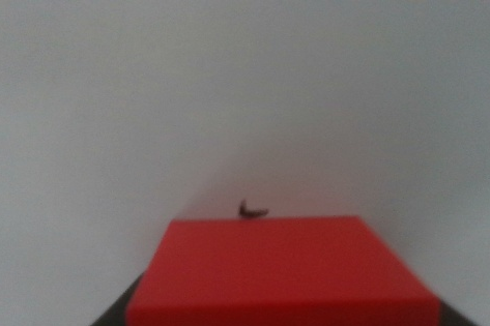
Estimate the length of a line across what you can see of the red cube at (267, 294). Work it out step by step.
Real span ~ 5.7 cm
Endpoints: (134, 294), (432, 294)
Apparent span = 432 - 134 = 298 px
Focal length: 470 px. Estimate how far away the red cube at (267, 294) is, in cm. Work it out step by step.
Distance from the camera = focal length * real span / apparent span = 470 * 5.7 / 298 = 9.0 cm
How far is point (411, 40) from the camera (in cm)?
12.4
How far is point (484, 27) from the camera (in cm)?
12.5
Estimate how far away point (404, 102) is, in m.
0.127
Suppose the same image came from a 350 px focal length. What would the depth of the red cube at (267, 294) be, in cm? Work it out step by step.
Distance from the camera = focal length * real span / apparent span = 350 * 5.7 / 298 = 6.7 cm
